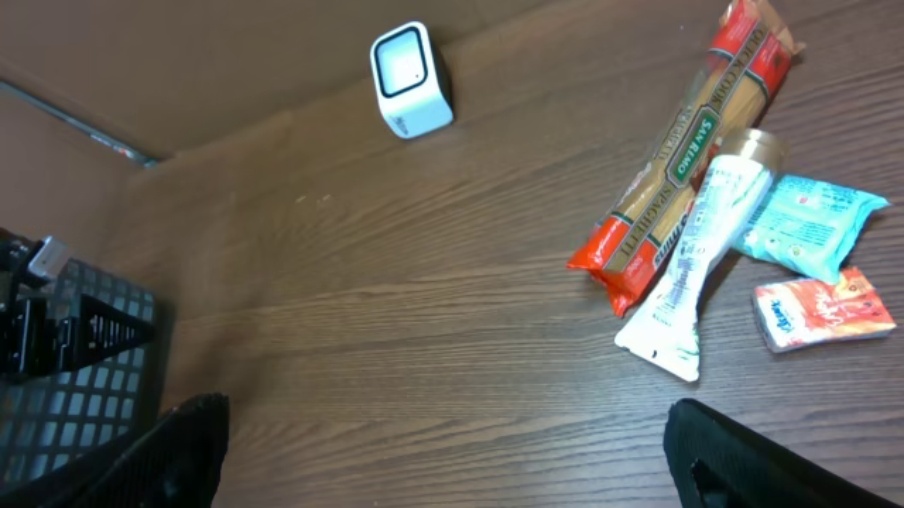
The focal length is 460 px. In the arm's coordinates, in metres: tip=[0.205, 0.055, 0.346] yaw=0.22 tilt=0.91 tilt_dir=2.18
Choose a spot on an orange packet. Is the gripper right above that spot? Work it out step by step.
Orange packet: pixel (814, 312)
Spot straight below the gripper: (631, 438)
Offset right in the picture ≈ 0.145 m
Offset up in the picture ≈ 0.088 m
Picture right, in the arm's axes = (cos(yaw), sin(yaw)) = (cos(0.22), sin(0.22)) = (0.976, 0.218)
Picture up, in the arm's axes = (-sin(yaw), cos(yaw)) = (-0.218, 0.976)
Move = offset right · picture right + offset up · picture up = 0.145 · (0.976, 0.218) + 0.088 · (-0.218, 0.976) = (0.122, 0.117) m
Target = tip + move = (0.205, 0.055) + (0.122, 0.117) = (0.327, 0.172) m
Distance to move = √(0.122² + 0.117²) = 0.169 m
Lined up (within 0.02 m)? 0.169 ≥ 0.02, so no
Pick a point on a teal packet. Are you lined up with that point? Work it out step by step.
Teal packet: pixel (805, 225)
Spot straight below the gripper: (631, 438)
Offset right in the picture ≈ 0.157 m
Offset up in the picture ≈ 0.158 m
Picture right, in the arm's axes = (cos(yaw), sin(yaw)) = (cos(0.22), sin(0.22)) = (0.976, 0.218)
Picture up, in the arm's axes = (-sin(yaw), cos(yaw)) = (-0.218, 0.976)
Move = offset right · picture right + offset up · picture up = 0.157 · (0.976, 0.218) + 0.158 · (-0.218, 0.976) = (0.119, 0.188) m
Target = tip + move = (0.205, 0.055) + (0.119, 0.188) = (0.324, 0.243) m
Distance to move = √(0.119² + 0.188²) = 0.222 m
Lined up (within 0.02 m)? 0.222 ≥ 0.02, so no
